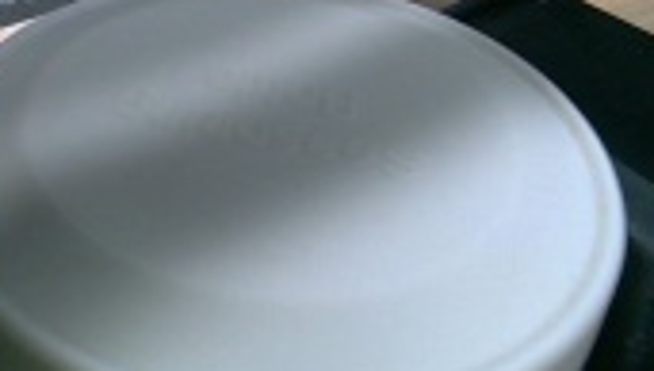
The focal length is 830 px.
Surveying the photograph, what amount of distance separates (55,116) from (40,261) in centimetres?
1.7

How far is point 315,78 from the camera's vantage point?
0.082m

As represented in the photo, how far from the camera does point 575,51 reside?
0.353 metres

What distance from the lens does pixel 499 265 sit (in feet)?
0.224

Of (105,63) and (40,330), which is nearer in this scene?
(40,330)

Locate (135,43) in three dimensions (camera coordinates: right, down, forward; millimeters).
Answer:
(-19, -14, 82)

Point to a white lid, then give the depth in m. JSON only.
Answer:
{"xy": [273, 177], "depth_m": 0.071}

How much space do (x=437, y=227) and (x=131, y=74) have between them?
3.2cm

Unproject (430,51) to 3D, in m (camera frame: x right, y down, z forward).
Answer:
(0.010, -0.014, 0.088)

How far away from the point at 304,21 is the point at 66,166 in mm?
33

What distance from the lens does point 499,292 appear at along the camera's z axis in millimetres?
66

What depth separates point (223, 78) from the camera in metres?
0.080

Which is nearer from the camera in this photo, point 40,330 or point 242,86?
point 40,330

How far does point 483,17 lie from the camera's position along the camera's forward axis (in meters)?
0.363

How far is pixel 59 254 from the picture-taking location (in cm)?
6.2

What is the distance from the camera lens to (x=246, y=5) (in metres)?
0.090

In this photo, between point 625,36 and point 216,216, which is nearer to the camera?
point 216,216

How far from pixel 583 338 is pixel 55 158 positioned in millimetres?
43
